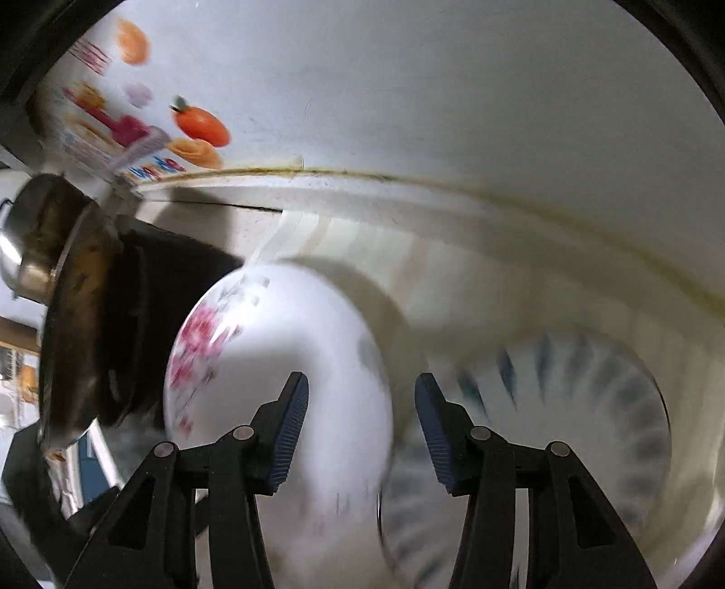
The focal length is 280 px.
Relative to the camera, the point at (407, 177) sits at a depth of 0.153 m.
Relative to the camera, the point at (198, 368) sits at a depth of 0.211 m.
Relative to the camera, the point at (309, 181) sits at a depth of 0.187 m.
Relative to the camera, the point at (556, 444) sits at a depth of 0.066 m.
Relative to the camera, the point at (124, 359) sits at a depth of 0.192 m.
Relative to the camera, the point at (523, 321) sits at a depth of 0.148 m.
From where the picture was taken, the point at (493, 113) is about 0.083 m away.
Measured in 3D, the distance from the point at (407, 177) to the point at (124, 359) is 0.285 m.
